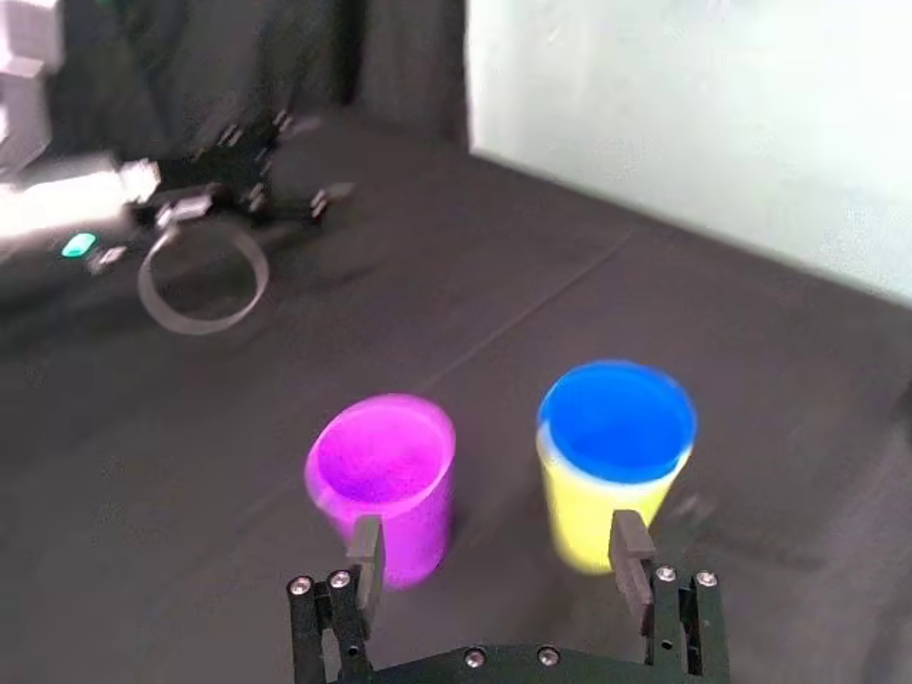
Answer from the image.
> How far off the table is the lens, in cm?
It's 28.2 centimeters up.
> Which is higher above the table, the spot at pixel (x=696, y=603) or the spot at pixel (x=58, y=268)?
It's the spot at pixel (x=696, y=603).
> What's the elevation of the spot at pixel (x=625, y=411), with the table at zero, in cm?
It's 7.7 centimeters up.
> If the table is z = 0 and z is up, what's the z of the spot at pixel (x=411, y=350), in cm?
It's 0.0 centimeters up.
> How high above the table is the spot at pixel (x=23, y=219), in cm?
It's 13.3 centimeters up.
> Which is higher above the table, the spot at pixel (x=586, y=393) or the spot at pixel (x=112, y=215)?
The spot at pixel (x=112, y=215) is higher.
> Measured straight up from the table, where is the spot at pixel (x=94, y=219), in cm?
Its height is 12.3 centimeters.
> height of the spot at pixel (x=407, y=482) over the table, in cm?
It's 2.5 centimeters up.
